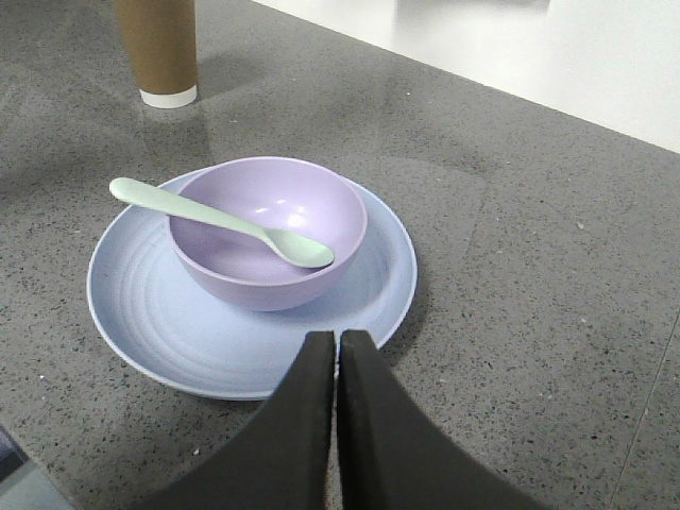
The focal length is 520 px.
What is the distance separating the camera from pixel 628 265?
1.412ft

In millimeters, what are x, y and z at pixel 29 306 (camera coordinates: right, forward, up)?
(-209, 362, -48)

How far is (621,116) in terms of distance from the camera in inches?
22.96

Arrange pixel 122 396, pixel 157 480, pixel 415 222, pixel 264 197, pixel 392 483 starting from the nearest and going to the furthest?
pixel 392 483
pixel 157 480
pixel 122 396
pixel 264 197
pixel 415 222

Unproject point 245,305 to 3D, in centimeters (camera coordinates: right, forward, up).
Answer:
(-5.8, 33.4, -4.4)

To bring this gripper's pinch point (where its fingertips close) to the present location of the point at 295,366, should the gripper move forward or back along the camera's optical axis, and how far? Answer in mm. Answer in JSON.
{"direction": "back", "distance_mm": 23}

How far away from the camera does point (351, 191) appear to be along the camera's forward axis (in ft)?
1.253

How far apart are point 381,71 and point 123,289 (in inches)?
17.56

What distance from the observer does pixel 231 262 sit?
0.390 m

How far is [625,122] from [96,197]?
0.545 meters

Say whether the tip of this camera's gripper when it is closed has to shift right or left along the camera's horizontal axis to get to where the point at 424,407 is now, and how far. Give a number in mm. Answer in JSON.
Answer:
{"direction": "right", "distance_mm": 53}

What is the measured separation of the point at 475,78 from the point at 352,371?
0.634 metres

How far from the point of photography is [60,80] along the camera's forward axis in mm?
604

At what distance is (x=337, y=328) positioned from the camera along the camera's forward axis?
0.352 meters

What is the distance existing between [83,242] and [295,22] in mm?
504

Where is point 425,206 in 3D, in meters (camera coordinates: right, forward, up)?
(0.078, 0.470, 0.027)

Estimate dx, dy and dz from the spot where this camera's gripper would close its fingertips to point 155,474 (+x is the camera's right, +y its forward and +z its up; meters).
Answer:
(-0.097, 0.163, -0.097)

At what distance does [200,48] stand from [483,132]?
1.247ft

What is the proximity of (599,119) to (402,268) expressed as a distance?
365mm

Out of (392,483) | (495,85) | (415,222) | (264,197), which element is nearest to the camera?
(392,483)

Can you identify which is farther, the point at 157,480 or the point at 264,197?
the point at 264,197

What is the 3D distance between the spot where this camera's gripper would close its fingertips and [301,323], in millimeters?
235

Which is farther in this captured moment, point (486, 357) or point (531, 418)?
point (486, 357)

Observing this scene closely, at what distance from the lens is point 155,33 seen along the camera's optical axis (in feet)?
1.687

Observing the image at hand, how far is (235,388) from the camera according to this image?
303 mm

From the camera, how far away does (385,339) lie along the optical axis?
1.048 feet

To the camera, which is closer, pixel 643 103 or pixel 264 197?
pixel 264 197
